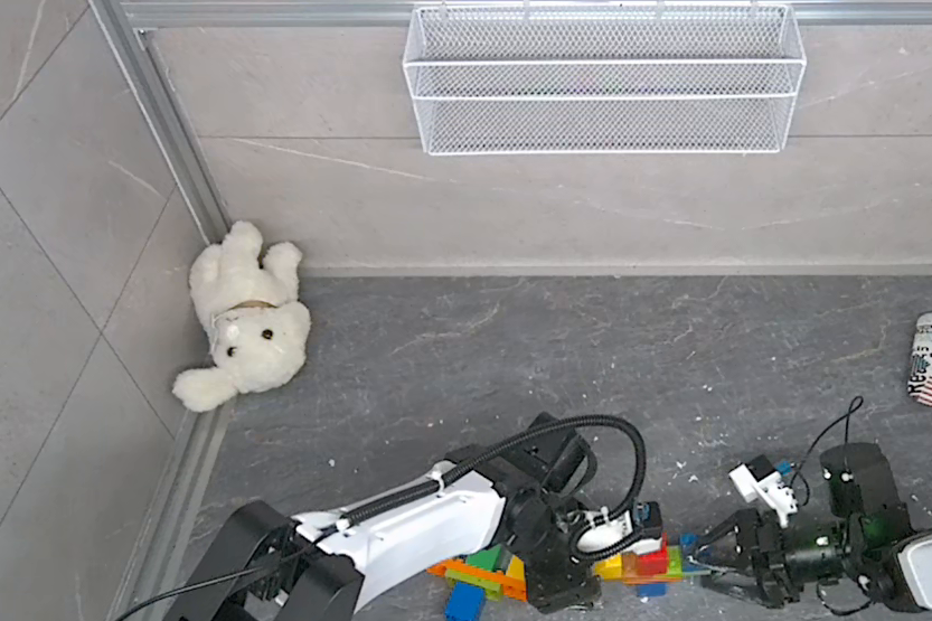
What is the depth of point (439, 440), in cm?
105.2
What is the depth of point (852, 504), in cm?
78.5
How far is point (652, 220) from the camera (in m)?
1.199
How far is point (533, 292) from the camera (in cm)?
121.3
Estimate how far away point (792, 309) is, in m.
1.191
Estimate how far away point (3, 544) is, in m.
0.779
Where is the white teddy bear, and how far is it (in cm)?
(246, 298), 109.3 cm
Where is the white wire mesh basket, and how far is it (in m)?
(725, 90), 0.955 m
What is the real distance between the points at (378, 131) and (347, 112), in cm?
4.6
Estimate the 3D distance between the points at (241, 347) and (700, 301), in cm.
63.5
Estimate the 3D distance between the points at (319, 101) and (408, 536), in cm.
69.3
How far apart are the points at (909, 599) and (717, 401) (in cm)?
42.2
